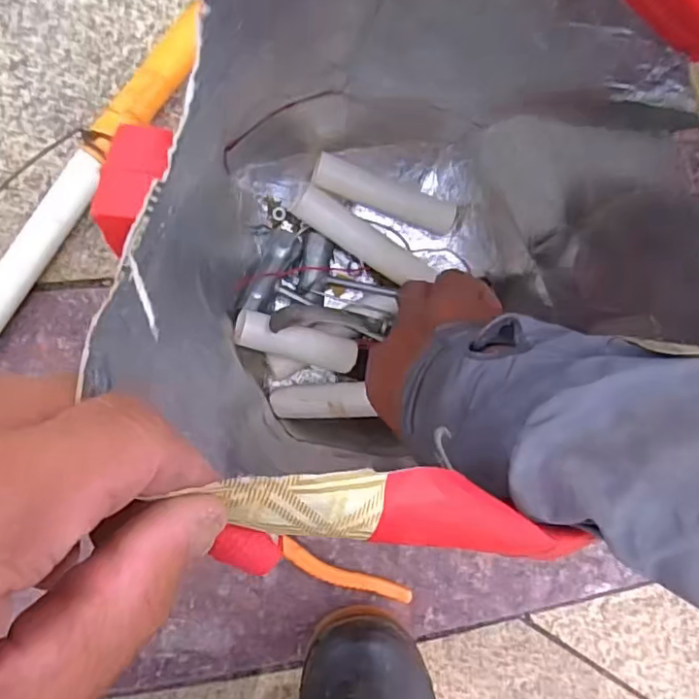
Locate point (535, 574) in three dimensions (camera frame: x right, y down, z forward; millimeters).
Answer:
(151, 183, 482)

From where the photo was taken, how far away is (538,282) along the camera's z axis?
0.393 m

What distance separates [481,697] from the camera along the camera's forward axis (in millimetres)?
473

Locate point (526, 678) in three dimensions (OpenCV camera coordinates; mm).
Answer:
(144, 266, 479)

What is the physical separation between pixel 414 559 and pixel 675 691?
255mm

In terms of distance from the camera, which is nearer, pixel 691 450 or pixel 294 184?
pixel 691 450

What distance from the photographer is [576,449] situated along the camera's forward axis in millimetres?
200

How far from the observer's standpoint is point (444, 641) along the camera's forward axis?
18.52 inches

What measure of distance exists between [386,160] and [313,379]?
175 mm

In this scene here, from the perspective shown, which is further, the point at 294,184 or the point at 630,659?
the point at 630,659

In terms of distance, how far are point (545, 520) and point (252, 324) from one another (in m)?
0.239

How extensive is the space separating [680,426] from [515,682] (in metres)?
0.385

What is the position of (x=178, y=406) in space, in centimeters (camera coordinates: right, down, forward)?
(-8.0, 2.7, 27.7)

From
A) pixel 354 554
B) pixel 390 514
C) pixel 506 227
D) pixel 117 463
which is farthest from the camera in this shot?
pixel 354 554

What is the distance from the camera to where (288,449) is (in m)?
0.342

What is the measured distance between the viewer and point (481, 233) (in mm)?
442

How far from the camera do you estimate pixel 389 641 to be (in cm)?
42.6

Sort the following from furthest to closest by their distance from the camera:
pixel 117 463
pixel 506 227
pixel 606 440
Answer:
pixel 506 227 → pixel 606 440 → pixel 117 463

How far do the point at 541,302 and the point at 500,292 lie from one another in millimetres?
53

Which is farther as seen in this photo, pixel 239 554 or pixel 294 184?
pixel 294 184

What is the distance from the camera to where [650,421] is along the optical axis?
7.42 inches

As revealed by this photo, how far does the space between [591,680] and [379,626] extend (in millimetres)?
202

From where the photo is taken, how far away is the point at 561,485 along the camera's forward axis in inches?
7.77
